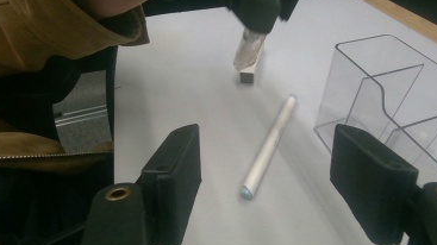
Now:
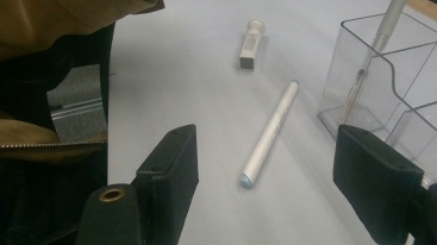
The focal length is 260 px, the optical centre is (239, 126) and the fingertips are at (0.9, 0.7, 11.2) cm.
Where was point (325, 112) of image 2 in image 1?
[322, 126]
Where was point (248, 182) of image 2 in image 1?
[248, 194]
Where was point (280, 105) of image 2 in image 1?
[278, 119]
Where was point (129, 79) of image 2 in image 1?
[132, 90]
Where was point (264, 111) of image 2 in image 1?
[264, 124]
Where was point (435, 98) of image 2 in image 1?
[421, 117]
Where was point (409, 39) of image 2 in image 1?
[396, 62]
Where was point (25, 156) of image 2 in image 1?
[35, 166]
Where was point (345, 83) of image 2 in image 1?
[340, 100]
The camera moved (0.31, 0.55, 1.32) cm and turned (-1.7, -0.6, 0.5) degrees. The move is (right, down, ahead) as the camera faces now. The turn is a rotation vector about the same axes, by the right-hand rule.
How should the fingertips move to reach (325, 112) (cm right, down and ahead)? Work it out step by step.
Match in image 1: (322, 126)
Lens distortion: small
With the camera's turn undone = (322, 126) rotated by (1.7, 0.6, -0.5) degrees = (325, 118)
Parallax in y = 118 - 112 = 6 px, too small to triangulate
Depth ≈ 25.8 cm
Right of the camera = (x - centre x) · depth / focal length = (325 - 239) · 25.8 / 260 = 8.5 cm
Down from the camera = (y - centre y) · depth / focal length = (112 - 126) · 25.8 / 260 = -1.4 cm
Offset = (right, down, depth) - fingertips = (8.5, -1.4, 25.8) - (0.9, 0.7, 11.2) = (7.6, -2.1, 14.6) cm
Between the fingers? no
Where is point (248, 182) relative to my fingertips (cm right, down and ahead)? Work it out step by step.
Match in image 1: (248, 194)
Lens distortion: small
With the camera's turn undone = (248, 194) rotated by (1.7, 0.6, -0.5) degrees = (251, 186)
Parallax in y = 186 - 182 = 4 px, too small to triangulate
Depth ≈ 21.3 cm
Right of the camera = (x - centre x) · depth / focal length = (248 - 239) · 21.3 / 260 = 0.7 cm
Down from the camera = (y - centre y) · depth / focal length = (182 - 126) · 21.3 / 260 = 4.6 cm
Offset = (right, down, depth) - fingertips = (0.7, 4.6, 21.3) - (0.9, 0.7, 11.2) = (-0.2, 3.9, 10.1) cm
Between the fingers? no
